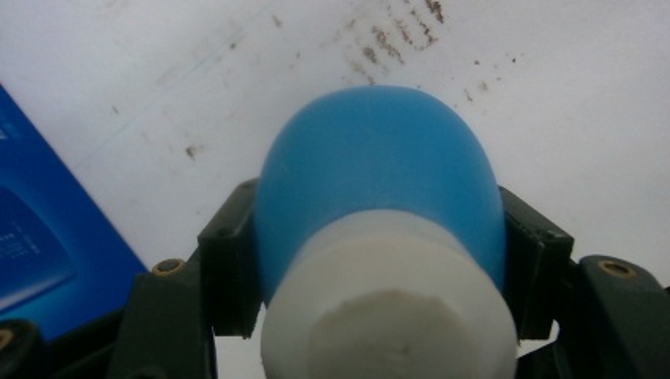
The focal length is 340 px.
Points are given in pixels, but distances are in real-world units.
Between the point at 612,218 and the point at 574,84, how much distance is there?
92 mm

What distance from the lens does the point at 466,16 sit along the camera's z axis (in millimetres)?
201

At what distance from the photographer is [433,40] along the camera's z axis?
20.6 cm

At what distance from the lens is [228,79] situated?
0.221 m

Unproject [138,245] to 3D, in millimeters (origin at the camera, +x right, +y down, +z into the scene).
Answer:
(-147, 42, 255)

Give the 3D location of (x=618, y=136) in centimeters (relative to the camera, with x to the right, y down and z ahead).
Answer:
(17.5, -3.3, 21.0)

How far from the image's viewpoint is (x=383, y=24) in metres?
0.206

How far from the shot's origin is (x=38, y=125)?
0.238 metres

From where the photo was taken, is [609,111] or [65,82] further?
[65,82]

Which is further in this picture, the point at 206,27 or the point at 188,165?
the point at 188,165

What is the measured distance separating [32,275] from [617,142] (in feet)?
1.149

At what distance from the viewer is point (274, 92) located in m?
0.220

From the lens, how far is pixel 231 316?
0.263 ft

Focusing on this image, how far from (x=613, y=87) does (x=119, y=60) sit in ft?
1.018

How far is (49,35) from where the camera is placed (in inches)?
8.79

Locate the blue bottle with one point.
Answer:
(380, 182)

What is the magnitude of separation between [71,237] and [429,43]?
0.255 meters

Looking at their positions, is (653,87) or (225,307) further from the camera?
(653,87)
